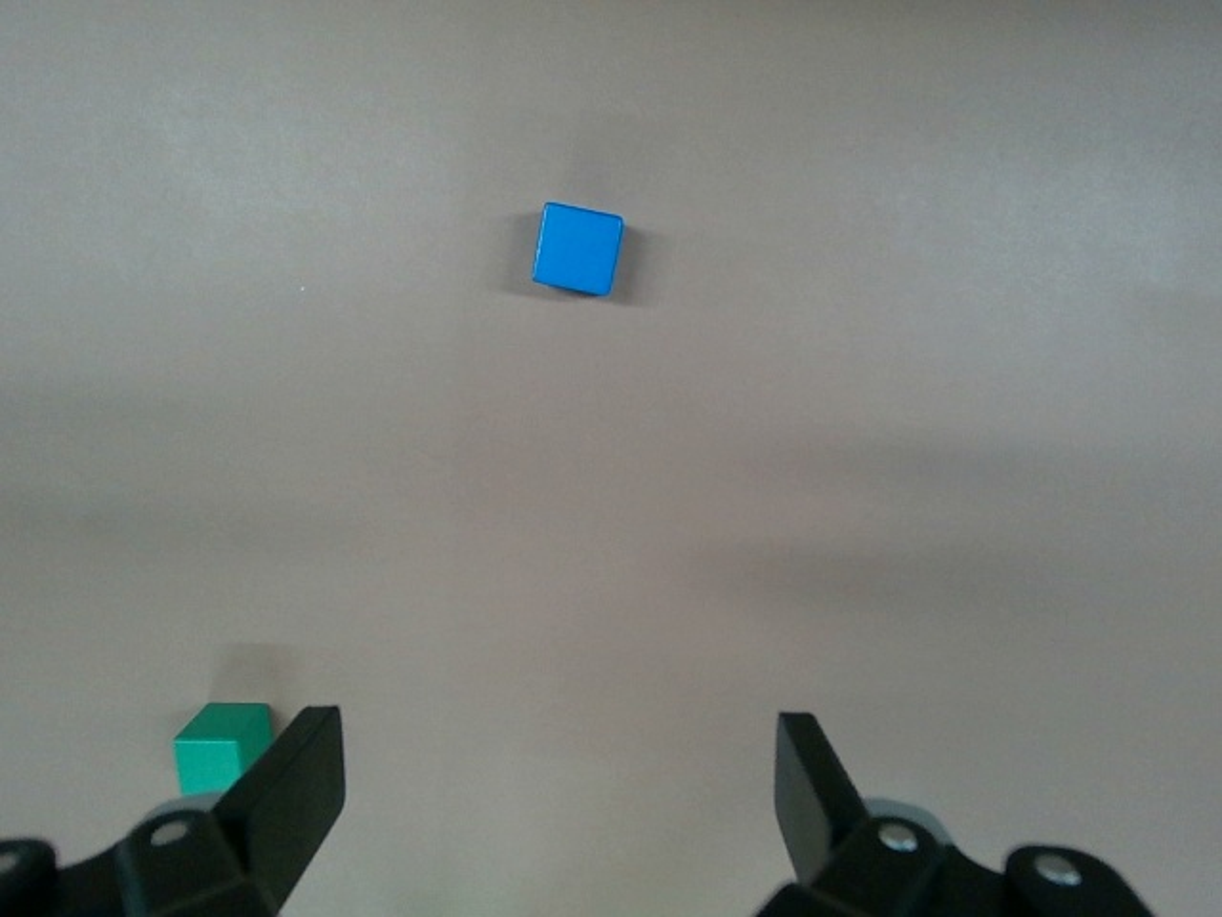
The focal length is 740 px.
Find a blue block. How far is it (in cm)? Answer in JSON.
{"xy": [579, 239], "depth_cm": 45.4}
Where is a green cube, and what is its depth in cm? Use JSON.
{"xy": [226, 736], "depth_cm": 54.4}
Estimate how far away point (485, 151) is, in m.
0.487
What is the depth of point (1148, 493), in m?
0.548
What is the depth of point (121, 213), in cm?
49.5
